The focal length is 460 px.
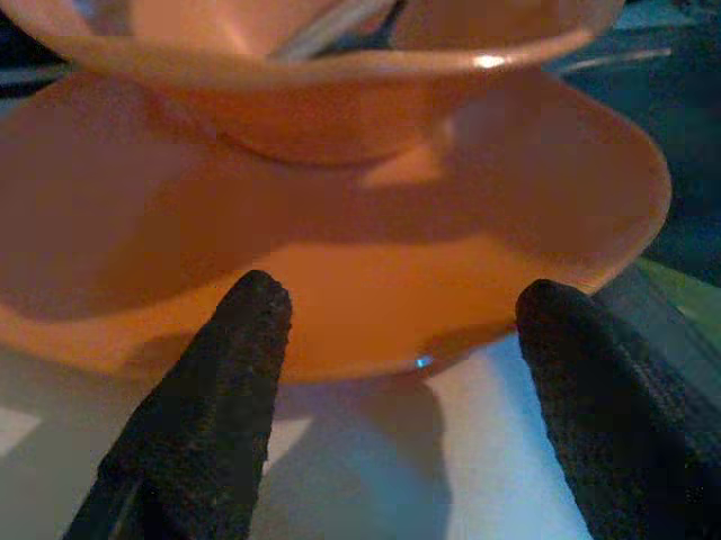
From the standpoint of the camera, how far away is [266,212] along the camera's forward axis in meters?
0.149

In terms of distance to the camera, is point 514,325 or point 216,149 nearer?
point 514,325

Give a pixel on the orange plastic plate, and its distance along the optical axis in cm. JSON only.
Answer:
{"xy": [339, 270], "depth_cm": 13.2}

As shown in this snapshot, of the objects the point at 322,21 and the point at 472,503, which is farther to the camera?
the point at 322,21

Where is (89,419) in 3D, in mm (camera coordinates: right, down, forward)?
(-65, 34, 109)

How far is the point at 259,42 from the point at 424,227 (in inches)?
4.59

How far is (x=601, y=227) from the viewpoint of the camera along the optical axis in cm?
13.1

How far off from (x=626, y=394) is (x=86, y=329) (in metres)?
0.113

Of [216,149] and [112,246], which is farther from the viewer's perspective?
[216,149]

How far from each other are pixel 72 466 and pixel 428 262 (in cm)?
10.2

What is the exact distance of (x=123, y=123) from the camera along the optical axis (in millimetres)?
163

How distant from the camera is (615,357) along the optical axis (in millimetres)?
69

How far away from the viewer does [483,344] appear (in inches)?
4.29

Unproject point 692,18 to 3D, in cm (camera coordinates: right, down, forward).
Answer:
(23.8, -18.7, 32.7)

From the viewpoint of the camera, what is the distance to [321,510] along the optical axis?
0.334 feet

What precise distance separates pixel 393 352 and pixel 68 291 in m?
0.084

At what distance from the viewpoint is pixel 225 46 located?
0.184 metres

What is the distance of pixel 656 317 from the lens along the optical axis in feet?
0.451
